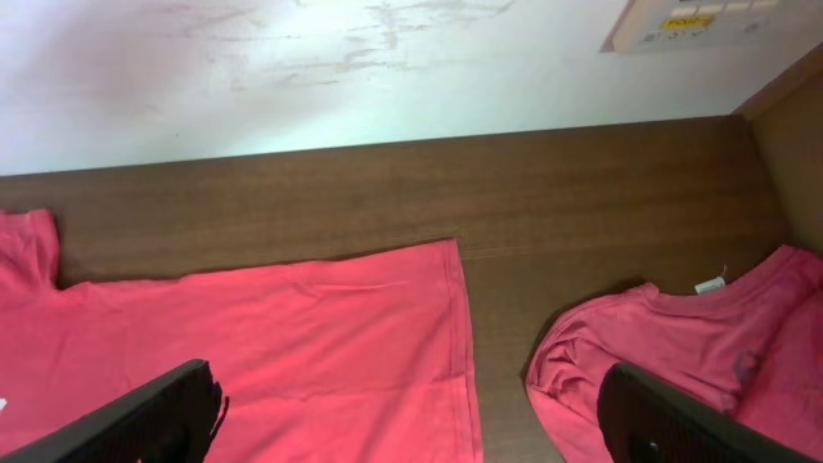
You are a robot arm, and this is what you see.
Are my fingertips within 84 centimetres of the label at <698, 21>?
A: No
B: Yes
B
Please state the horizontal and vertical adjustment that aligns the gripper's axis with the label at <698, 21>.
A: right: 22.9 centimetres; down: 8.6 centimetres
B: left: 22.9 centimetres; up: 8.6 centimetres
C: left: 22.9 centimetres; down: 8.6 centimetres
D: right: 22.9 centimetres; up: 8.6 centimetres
D
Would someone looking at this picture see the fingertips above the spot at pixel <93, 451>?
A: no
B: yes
B
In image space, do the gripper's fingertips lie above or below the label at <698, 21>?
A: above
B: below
B
